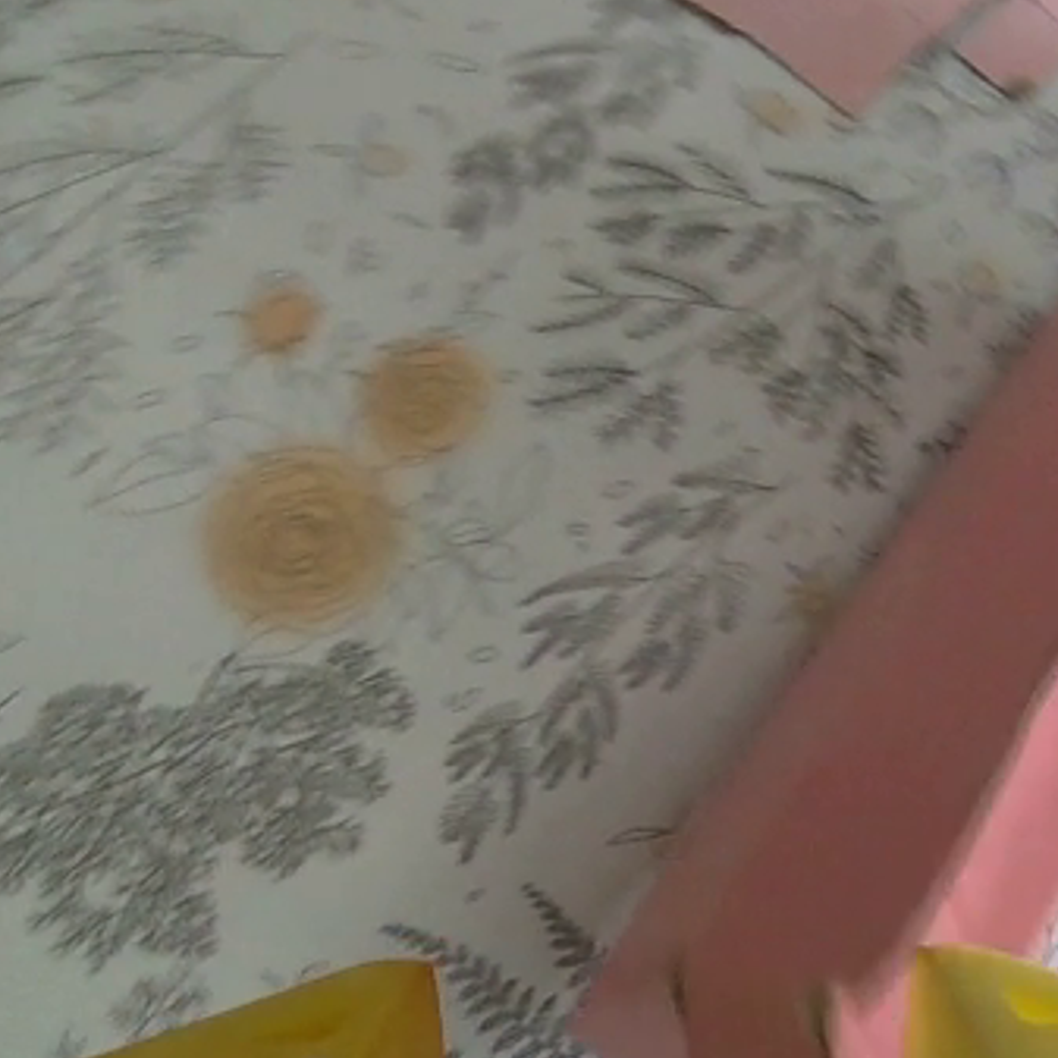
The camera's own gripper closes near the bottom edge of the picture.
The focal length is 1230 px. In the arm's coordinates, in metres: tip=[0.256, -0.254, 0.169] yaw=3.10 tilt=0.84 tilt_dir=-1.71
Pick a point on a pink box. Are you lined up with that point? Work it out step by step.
Pink box: pixel (1034, 610)
Spot straight below the gripper: (582, 1043)
Offset right in the picture ≈ 0.056 m
Offset up in the picture ≈ 0.053 m
Picture right, in the arm's axes = (cos(yaw), sin(yaw)) = (cos(3.10), sin(3.10)) = (-0.999, 0.042)
Picture up, in the arm's axes = (-sin(yaw), cos(yaw)) = (-0.042, -0.999)
Move = offset right × picture right + offset up × picture up = 0.056 × (-0.999, 0.042) + 0.053 × (-0.042, -0.999) = (-0.058, -0.051) m
New position = tip + move = (0.256, -0.254) + (-0.058, -0.051) = (0.198, -0.305) m
Length of the move = √((-0.058)² + (-0.051)²) = 0.077 m
Lined up (within 0.02 m)? 0.077 ≥ 0.02, so no
